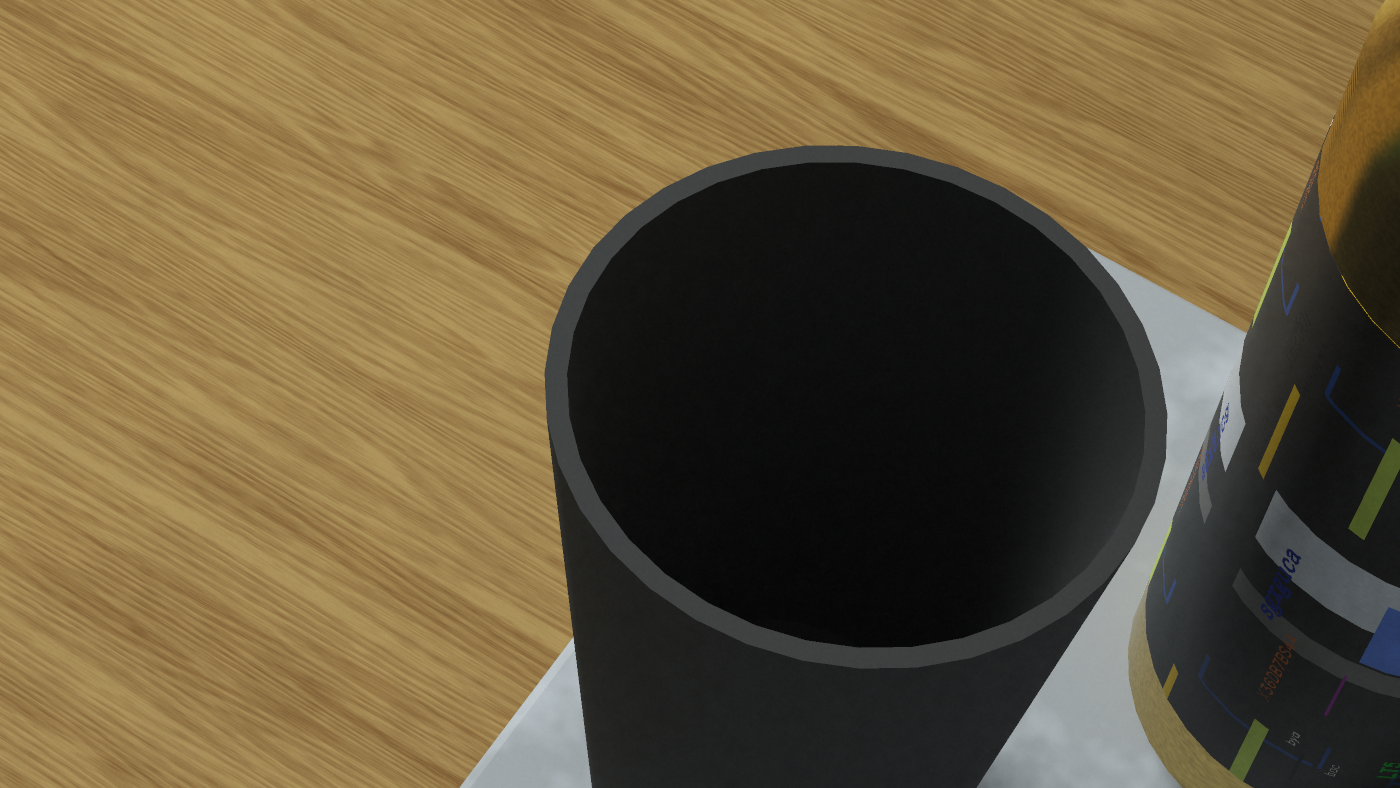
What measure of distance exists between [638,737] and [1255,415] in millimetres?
100

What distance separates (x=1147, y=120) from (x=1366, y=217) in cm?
117.9

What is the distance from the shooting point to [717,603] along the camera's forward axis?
52.4cm

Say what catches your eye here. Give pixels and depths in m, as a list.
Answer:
- cup (838, 470): 0.499 m

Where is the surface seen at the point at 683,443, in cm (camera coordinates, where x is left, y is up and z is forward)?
(0.3, -0.8, 48.5)

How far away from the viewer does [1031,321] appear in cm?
45.5

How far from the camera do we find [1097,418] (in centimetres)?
44.7

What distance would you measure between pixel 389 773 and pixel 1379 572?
3.061 feet

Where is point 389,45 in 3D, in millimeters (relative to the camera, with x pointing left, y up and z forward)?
(152, 171, 1563)

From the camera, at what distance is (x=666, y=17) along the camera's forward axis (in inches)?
62.50

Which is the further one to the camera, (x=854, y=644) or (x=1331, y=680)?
(x=854, y=644)

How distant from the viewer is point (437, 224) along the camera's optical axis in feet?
4.94

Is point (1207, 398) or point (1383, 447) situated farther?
point (1207, 398)

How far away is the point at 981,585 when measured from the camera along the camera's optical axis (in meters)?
0.49

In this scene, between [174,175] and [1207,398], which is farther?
[174,175]

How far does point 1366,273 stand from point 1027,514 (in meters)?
0.08

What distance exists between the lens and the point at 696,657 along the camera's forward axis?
16.34 inches

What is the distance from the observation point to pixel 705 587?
1.702 ft
